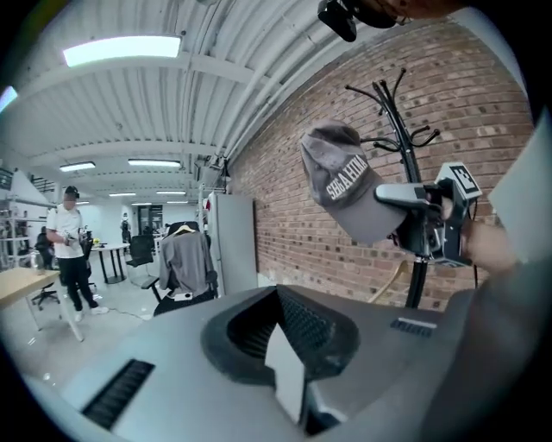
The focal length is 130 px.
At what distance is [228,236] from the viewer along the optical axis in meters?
1.642

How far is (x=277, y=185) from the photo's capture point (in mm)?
1470

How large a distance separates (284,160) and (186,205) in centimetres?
458.1

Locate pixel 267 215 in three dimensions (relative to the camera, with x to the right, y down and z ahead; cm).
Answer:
(-11.0, -7.2, 166.3)

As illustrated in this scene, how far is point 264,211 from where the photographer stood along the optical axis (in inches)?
68.02

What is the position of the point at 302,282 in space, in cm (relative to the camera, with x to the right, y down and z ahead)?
(25.4, 60.6, 120.0)

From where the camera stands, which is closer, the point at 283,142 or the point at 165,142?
the point at 283,142

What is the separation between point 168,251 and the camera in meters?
1.069

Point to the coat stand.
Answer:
(400,129)

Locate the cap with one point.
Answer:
(344, 186)

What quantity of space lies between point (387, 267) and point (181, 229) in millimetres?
1788

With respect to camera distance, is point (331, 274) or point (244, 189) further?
point (244, 189)

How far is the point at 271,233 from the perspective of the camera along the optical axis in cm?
161.7

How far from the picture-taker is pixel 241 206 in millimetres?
1755

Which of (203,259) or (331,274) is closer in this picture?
(331,274)

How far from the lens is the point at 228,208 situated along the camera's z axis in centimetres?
164.6

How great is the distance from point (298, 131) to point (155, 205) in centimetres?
533.7

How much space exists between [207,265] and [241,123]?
6.295 feet

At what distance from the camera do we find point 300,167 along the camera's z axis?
1.159 metres
